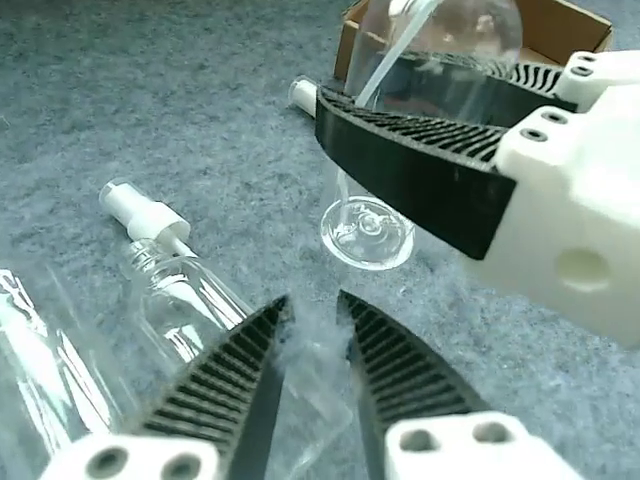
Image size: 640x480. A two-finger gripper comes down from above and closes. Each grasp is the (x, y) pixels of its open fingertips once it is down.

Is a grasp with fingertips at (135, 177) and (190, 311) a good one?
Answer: Yes

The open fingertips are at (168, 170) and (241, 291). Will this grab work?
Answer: No

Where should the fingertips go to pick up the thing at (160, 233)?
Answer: [[99, 261], [209, 221]]

